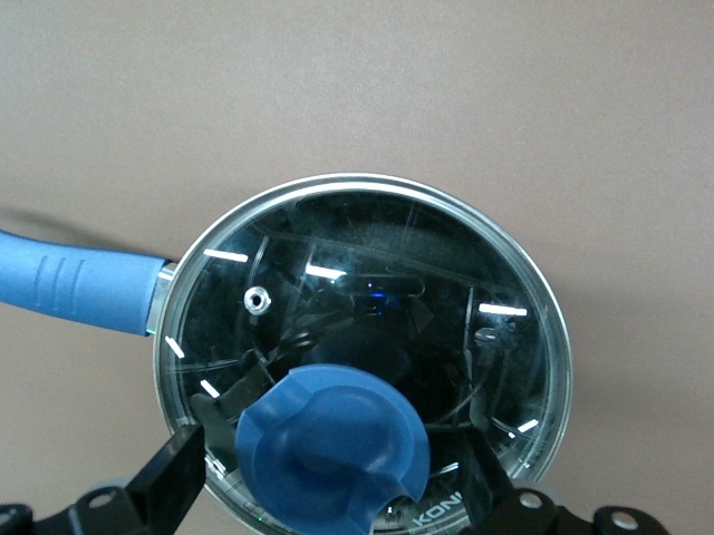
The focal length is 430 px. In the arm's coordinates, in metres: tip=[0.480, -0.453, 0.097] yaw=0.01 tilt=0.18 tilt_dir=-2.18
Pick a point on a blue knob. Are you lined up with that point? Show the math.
Blue knob: at (333, 445)
Where the gripper would land: (333, 435)
Offset right in the picture ≈ 0.005 m
Offset up in the picture ≈ 0.014 m, after correcting for the viewing angle (in raw pixels, the point is below the landing spot)
Picture right, in the arm's axes = (cos(yaw), sin(yaw)) = (cos(0.01), sin(0.01)) = (1.000, 0.010)
Picture up, in the arm's axes = (-sin(yaw), cos(yaw)) = (-0.010, 1.000)
Move = offset right × picture right + offset up × picture up = 0.005 × (1.000, 0.010) + 0.014 × (-0.010, 1.000) = (0.005, 0.014) m
New position = tip + move = (0.480, -0.453) + (0.005, 0.014) = (0.485, -0.439) m
Distance to move = √(0.005² + 0.014²) = 0.015 m
Lined up (within 0.02 m)? 0.015 < 0.02, so yes
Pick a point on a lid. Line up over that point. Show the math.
Lid: at (373, 273)
Where the gripper would land: (333, 435)
Offset right in the picture ≈ 0.015 m
Offset up in the picture ≈ 0.057 m
Picture right, in the arm's axes = (cos(yaw), sin(yaw)) = (cos(0.01), sin(0.01)) = (1.000, 0.010)
Picture up, in the arm's axes = (-sin(yaw), cos(yaw)) = (-0.010, 1.000)
Move = offset right × picture right + offset up × picture up = 0.015 × (1.000, 0.010) + 0.057 × (-0.010, 1.000) = (0.014, 0.057) m
New position = tip + move = (0.480, -0.453) + (0.014, 0.057) = (0.494, -0.396) m
Distance to move = √(0.014² + 0.057²) = 0.059 m
Lined up before moving (within 0.02 m)? 0.059 ≥ 0.02, so no
